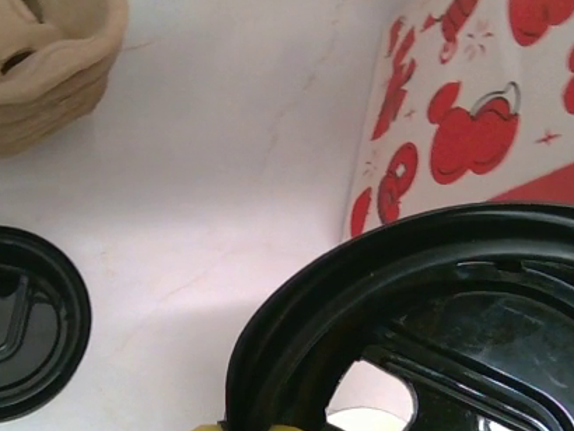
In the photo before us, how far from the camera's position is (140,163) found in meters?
0.346

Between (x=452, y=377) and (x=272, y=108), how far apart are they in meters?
0.306

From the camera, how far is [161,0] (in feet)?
1.275

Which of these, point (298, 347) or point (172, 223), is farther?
point (172, 223)

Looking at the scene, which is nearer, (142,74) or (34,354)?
(34,354)

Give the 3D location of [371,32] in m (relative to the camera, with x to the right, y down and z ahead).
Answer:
(0.067, -0.146, 0.459)

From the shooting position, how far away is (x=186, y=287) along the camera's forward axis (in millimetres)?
334

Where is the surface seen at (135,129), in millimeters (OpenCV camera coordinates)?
(-98, -55, 351)

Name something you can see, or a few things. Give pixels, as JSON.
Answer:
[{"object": "round black plastic lid", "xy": [450, 267]}]

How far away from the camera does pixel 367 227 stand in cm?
35.7

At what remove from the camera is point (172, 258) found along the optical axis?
1.103ft

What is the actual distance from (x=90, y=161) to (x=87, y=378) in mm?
131

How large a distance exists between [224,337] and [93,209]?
0.112 metres

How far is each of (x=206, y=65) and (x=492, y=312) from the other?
0.315 metres

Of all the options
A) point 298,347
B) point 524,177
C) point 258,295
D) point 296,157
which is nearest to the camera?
point 298,347

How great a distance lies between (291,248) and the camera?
371 millimetres

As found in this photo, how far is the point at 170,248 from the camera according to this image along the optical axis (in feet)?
1.106

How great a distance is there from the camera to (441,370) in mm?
117
